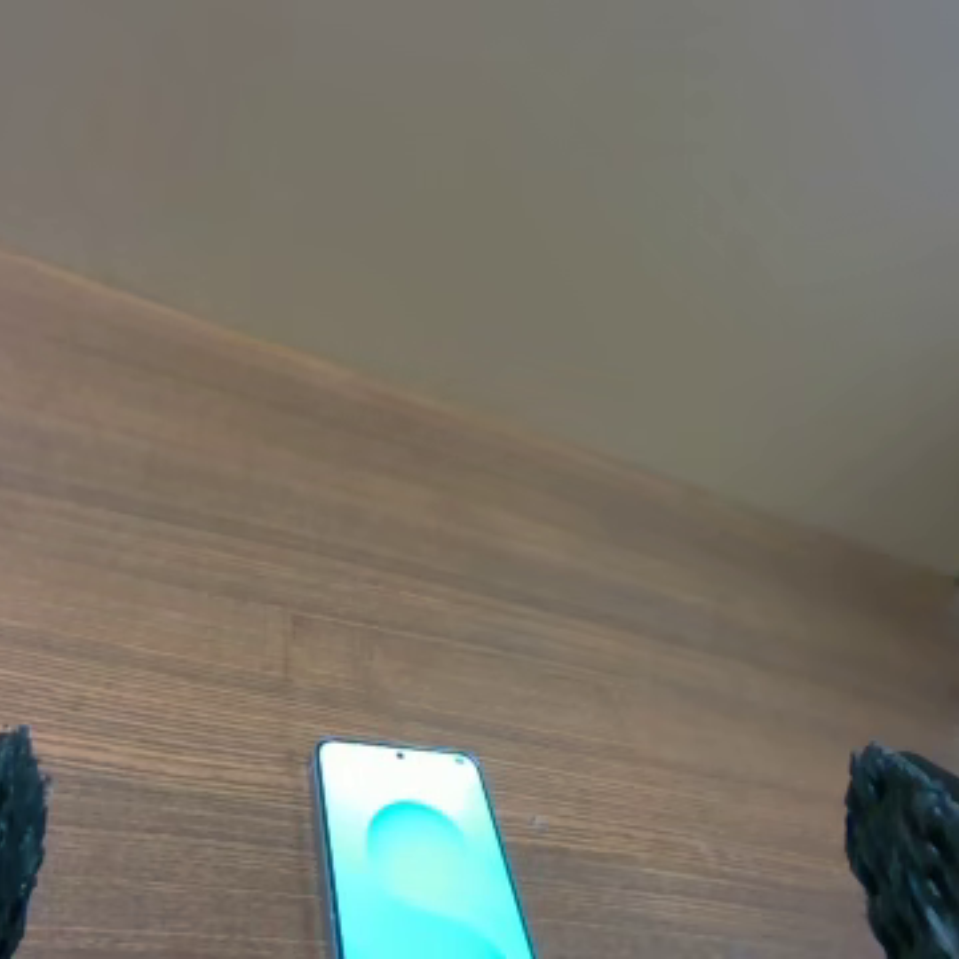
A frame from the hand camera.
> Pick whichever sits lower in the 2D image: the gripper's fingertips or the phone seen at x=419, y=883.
the phone seen at x=419, y=883
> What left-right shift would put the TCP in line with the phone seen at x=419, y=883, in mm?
left 15 mm
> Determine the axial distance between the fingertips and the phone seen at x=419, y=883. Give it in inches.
~5.2 in
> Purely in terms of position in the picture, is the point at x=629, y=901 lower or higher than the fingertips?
lower
